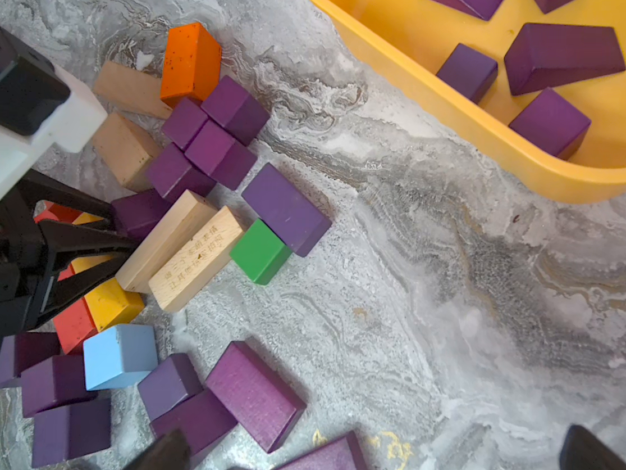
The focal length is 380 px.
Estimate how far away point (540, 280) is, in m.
0.210
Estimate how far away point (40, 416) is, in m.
0.243
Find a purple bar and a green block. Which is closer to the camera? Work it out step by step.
Purple bar: at (265, 405), depth ≈ 22.2 cm
Green block: at (261, 252), depth ≈ 24.6 cm
Compare the depths: 22.2 < 24.6
Closer to the camera: purple bar
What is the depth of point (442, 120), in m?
0.231
